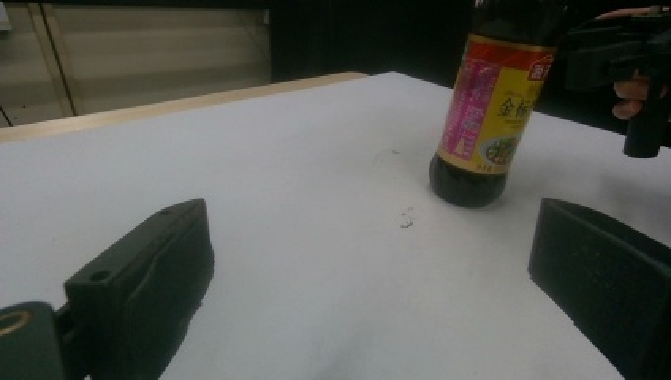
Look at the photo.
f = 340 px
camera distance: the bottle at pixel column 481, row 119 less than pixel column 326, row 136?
yes
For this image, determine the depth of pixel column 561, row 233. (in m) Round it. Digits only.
0.08
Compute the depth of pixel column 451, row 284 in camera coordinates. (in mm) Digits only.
216
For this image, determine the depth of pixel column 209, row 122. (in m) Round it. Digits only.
0.38
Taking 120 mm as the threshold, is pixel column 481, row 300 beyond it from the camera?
yes
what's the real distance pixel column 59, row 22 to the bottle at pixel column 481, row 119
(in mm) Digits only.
1433
